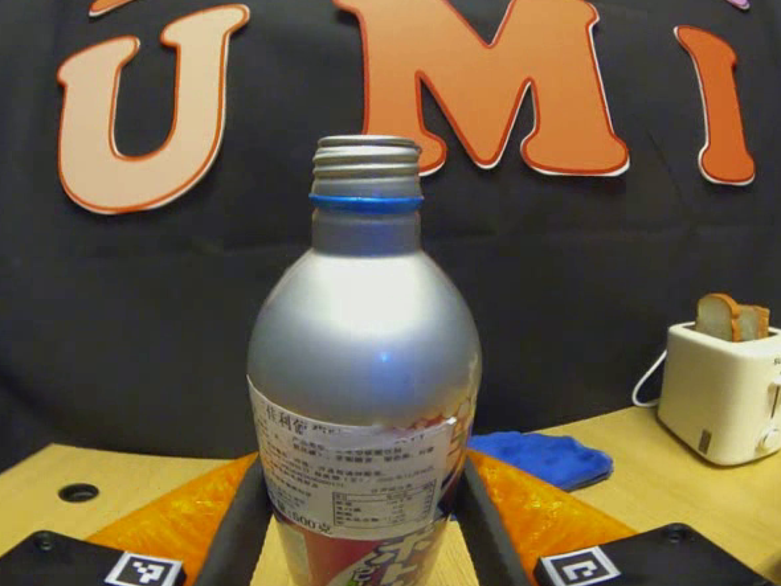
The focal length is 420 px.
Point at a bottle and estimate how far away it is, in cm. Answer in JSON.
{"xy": [366, 337], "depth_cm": 8.8}
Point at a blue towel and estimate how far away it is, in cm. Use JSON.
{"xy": [547, 457], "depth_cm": 37.9}
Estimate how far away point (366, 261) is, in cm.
9.7
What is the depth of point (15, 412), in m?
0.45
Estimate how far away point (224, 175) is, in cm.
43.3
